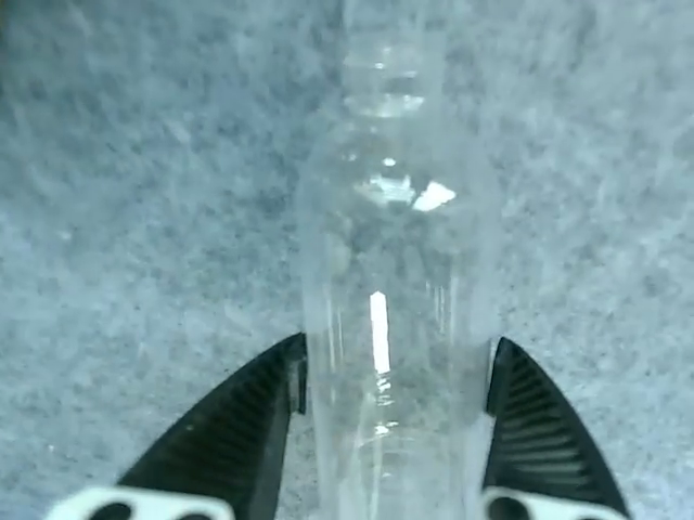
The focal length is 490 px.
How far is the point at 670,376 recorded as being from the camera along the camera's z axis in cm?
13.8

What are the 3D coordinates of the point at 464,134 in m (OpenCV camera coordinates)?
(0.024, -0.029, 0.114)

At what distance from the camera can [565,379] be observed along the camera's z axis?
13.9cm

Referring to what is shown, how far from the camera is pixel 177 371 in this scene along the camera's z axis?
136mm

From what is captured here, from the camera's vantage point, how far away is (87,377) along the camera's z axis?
5.36 inches

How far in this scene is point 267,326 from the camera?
131 millimetres

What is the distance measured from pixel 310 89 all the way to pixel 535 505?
0.092m

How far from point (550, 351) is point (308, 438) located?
0.234 ft

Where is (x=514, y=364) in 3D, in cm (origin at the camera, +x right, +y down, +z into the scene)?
(3.5, 2.4, 11.1)

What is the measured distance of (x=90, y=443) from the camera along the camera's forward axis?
0.144 m

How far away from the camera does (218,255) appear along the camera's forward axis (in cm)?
12.4

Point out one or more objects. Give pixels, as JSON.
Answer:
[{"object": "clear bottle", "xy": [396, 272]}]

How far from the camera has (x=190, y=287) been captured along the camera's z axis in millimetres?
127

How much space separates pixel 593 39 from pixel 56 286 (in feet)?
0.465

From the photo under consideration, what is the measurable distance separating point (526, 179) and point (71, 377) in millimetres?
132

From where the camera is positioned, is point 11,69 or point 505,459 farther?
point 11,69

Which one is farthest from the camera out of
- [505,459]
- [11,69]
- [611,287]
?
[611,287]
